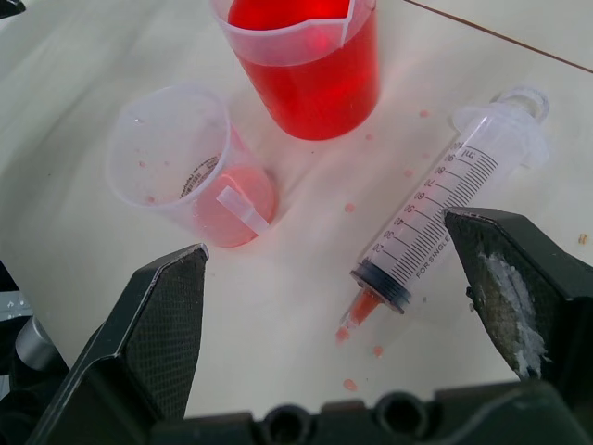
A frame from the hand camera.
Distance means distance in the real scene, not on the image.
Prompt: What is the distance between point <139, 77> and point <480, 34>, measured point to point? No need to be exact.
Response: 28 cm

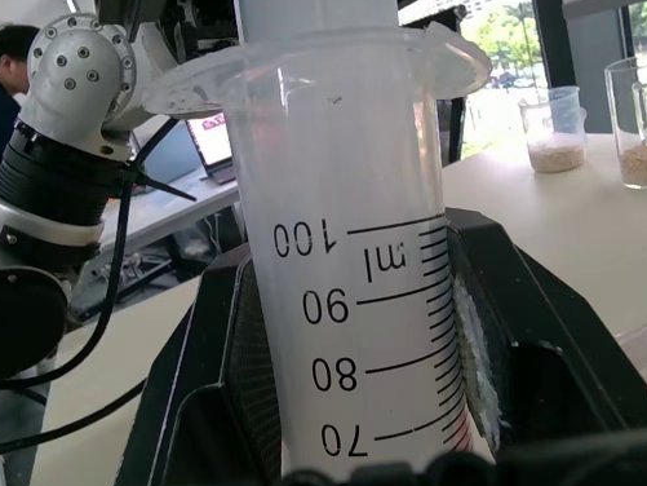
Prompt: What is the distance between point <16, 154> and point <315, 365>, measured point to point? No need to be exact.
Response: 24 cm

